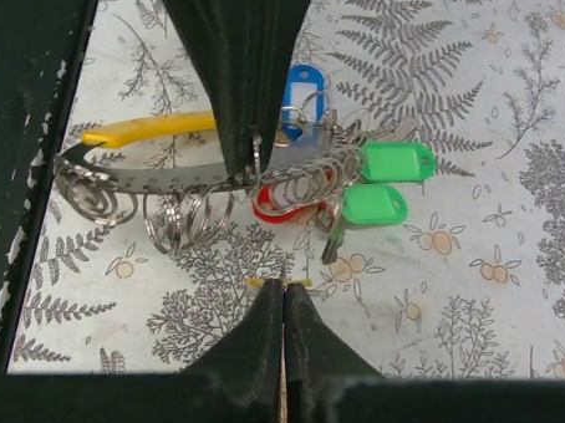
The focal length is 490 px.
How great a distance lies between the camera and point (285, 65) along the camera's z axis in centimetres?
14.5

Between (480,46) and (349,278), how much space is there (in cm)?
18.7

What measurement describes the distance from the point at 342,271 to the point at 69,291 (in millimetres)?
125

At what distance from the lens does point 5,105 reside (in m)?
0.23

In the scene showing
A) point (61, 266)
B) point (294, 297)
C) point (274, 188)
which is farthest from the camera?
point (61, 266)

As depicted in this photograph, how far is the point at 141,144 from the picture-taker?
23.9 centimetres

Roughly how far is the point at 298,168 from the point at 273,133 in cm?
3.1

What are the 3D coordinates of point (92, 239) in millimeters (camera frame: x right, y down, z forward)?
(-85, 13, 217)

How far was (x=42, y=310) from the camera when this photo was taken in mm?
202

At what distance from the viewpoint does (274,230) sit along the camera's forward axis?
0.24 meters

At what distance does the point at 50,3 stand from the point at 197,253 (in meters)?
0.15

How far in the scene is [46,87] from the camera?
0.782 feet

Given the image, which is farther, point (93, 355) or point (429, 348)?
point (429, 348)

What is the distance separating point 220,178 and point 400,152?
0.438 feet

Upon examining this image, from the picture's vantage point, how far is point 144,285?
8.47 inches

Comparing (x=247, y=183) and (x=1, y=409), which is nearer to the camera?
(x=1, y=409)

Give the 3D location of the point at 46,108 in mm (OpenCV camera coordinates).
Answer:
(-113, -49, 235)

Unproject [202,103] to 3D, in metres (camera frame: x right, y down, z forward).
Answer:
(-0.041, -0.055, 0.255)

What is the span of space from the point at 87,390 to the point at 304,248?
0.21 meters

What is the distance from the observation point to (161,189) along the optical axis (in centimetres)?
15.6

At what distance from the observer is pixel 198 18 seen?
0.516 feet

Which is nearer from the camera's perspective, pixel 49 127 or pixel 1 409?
pixel 1 409

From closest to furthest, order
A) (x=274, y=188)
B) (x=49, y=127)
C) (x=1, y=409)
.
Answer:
(x=1, y=409) < (x=274, y=188) < (x=49, y=127)
